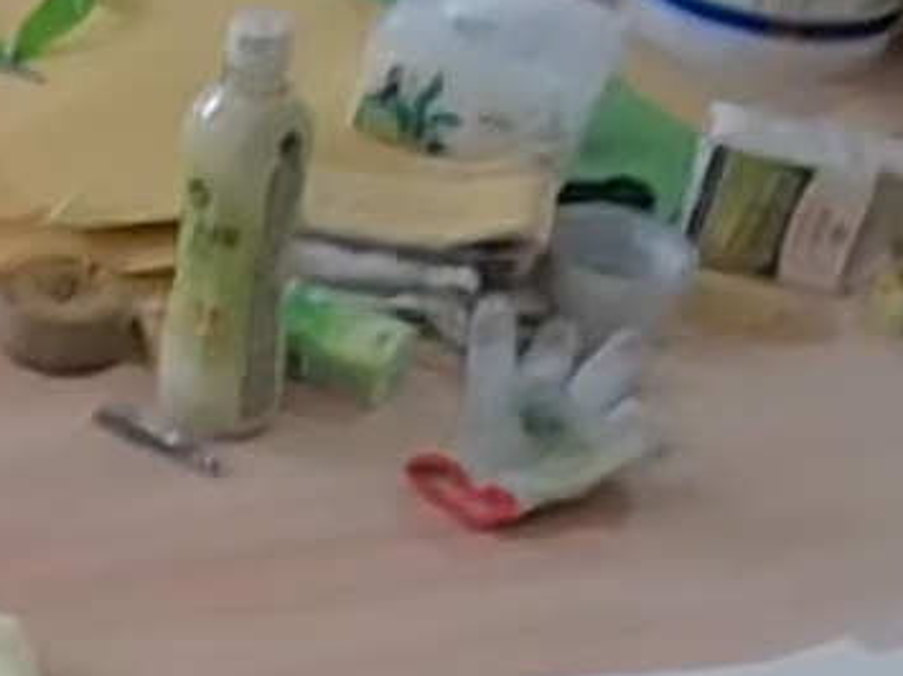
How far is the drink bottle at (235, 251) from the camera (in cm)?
89.7
